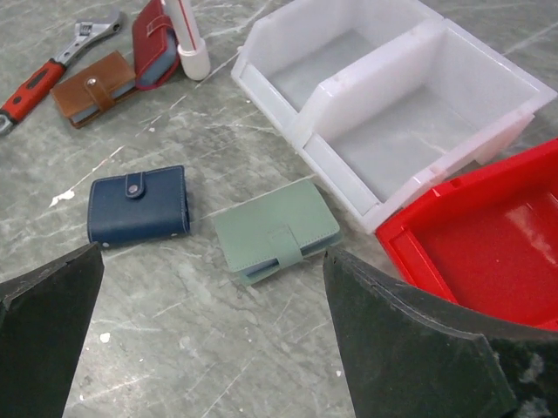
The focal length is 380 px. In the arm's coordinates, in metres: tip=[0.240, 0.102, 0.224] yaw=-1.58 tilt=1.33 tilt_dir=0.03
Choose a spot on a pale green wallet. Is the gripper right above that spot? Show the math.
Pale green wallet: pixel (278, 228)
Spot straight below the gripper: (262, 333)
Offset right in the picture ≈ 0.021 m
Offset up in the picture ≈ 0.088 m
Picture right, in the arm's axes = (cos(yaw), sin(yaw)) = (cos(-1.58), sin(-1.58)) = (-0.009, -1.000)
Picture up, in the arm's axes = (-sin(yaw), cos(yaw)) = (1.000, -0.009)
Move = offset right * picture right + offset up * picture up = 0.021 * (-0.009, -1.000) + 0.088 * (1.000, -0.009) = (0.088, -0.022) m
Goal = tip + move = (0.240, 0.102) + (0.088, -0.022) = (0.328, 0.080) m
Length of the move = sqrt(0.088^2 + (-0.022)^2) = 0.091 m
Lined up (within 0.02 m)? 0.091 >= 0.02, so no
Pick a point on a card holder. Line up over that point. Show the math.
Card holder: pixel (98, 87)
Spot straight below the gripper: (262, 333)
Offset right in the picture ≈ -0.189 m
Offset up in the picture ≈ 0.293 m
Picture right, in the arm's axes = (cos(yaw), sin(yaw)) = (cos(-1.58), sin(-1.58)) = (-0.009, -1.000)
Picture up, in the arm's axes = (-sin(yaw), cos(yaw)) = (1.000, -0.009)
Move = offset right * picture right + offset up * picture up = -0.189 * (-0.009, -1.000) + 0.293 * (1.000, -0.009) = (0.295, 0.186) m
Goal = tip + move = (0.240, 0.102) + (0.295, 0.186) = (0.535, 0.288) m
Length of the move = sqrt(0.295^2 + 0.186^2) = 0.349 m
Lined up before moving (within 0.02 m)? 0.349 >= 0.02, so no
